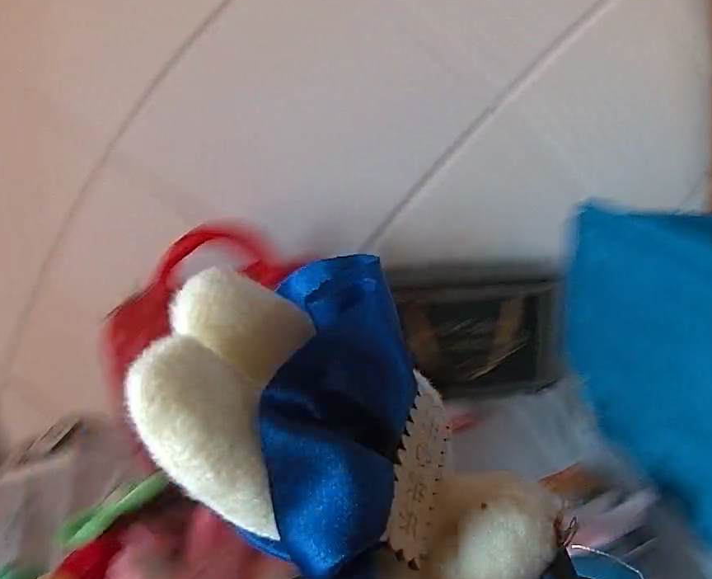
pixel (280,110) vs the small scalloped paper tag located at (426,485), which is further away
pixel (280,110)
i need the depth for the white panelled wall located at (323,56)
68.9 cm
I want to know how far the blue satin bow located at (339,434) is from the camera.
8.3 cm
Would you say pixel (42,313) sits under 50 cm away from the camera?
no
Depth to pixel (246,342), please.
8.5 cm
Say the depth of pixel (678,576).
32.8 cm
